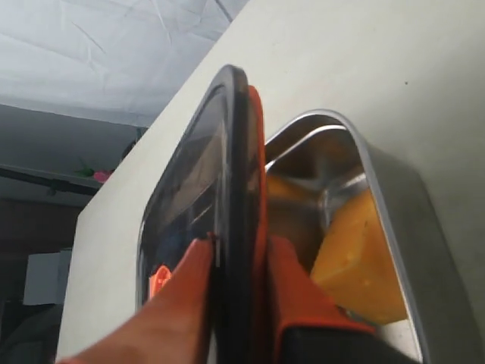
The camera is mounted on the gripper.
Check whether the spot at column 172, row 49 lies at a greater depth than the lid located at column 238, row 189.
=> Yep
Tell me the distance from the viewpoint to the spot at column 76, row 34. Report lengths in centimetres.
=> 58.9
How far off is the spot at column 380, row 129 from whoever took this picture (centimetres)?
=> 22.0
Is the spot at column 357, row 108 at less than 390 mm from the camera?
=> Yep
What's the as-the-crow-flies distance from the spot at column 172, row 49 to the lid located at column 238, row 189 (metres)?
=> 0.585
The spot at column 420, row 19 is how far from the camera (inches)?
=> 8.4
